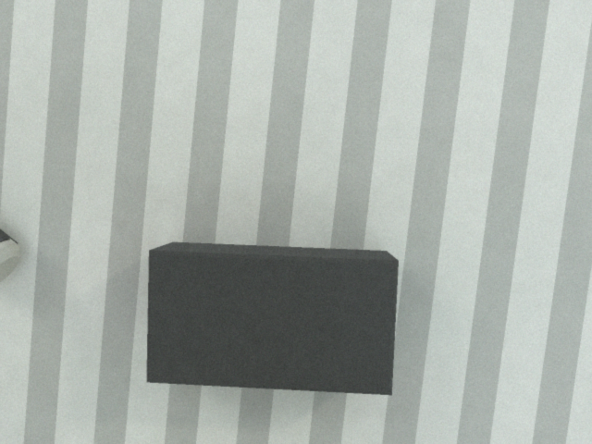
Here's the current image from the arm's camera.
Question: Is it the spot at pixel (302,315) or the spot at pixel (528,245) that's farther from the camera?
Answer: The spot at pixel (528,245).

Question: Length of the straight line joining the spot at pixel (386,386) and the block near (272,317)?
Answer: 4.0 centimetres.

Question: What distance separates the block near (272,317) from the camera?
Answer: 14.7 centimetres.

